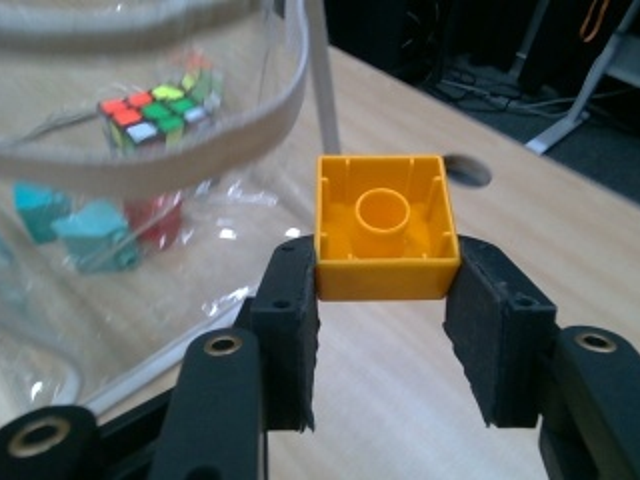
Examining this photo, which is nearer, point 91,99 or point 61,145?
point 61,145

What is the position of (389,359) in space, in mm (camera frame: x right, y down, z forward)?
(40, 68, 247)

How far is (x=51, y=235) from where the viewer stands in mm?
282

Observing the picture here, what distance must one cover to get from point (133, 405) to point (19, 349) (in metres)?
0.07

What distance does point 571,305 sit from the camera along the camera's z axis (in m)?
0.29

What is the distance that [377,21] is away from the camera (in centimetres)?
159.2

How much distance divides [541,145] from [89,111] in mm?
1599

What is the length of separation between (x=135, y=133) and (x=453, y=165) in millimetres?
261

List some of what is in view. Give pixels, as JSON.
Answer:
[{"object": "orange brick", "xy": [385, 229]}]

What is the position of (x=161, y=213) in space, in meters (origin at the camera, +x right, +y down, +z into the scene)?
(-0.105, -0.018, 0.297)

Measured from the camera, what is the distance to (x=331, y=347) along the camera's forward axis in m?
0.25

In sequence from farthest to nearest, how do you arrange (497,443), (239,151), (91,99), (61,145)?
(91,99), (61,145), (497,443), (239,151)

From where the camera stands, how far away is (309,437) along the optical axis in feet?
0.70

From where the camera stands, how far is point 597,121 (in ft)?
5.90

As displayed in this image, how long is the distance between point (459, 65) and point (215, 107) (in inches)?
80.21

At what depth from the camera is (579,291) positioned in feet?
0.97

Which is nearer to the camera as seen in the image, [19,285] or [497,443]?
[497,443]

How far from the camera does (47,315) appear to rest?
0.819ft
